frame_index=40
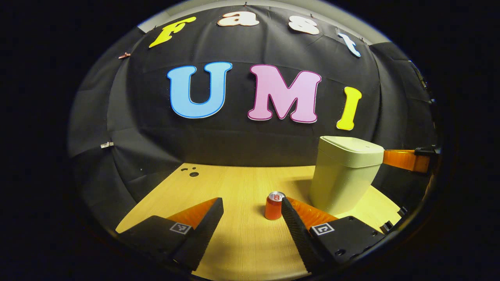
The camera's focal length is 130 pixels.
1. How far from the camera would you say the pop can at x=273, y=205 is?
304 mm
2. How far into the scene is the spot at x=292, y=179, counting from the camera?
596 mm
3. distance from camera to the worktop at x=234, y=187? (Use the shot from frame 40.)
531 mm
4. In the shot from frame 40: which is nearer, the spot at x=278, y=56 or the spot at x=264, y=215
the spot at x=264, y=215
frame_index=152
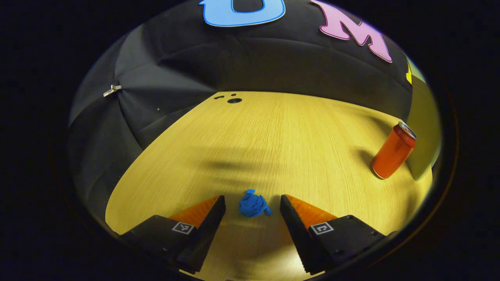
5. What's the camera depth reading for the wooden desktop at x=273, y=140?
238 mm
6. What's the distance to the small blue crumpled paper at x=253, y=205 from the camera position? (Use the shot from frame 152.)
127 mm
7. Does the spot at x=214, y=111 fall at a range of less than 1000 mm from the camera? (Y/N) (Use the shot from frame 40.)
Y
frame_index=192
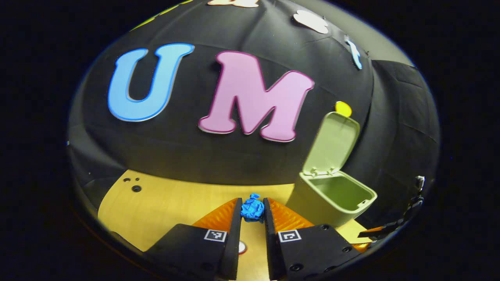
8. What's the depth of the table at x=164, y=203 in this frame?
353 mm
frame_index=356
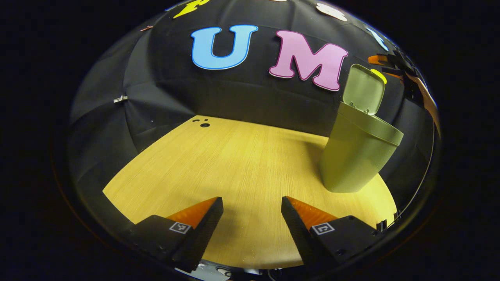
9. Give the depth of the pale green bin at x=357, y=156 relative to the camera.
226 mm
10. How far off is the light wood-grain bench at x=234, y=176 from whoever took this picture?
364 mm
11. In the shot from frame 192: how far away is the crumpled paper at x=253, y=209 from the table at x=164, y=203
456 mm
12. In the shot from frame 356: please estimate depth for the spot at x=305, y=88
494 mm
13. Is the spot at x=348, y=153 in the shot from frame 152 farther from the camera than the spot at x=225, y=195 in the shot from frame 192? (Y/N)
N
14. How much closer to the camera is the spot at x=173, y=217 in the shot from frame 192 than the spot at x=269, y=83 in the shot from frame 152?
127 mm
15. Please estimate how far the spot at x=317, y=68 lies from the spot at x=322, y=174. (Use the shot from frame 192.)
425 mm
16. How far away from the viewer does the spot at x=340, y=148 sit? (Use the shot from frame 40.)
249 mm
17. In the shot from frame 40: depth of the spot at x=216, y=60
458 mm
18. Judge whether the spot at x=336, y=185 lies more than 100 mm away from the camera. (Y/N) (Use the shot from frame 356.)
Y
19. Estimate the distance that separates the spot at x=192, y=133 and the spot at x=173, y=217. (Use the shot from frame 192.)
350 mm
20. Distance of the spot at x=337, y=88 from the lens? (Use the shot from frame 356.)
439 mm
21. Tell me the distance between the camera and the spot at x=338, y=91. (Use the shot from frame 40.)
457 mm
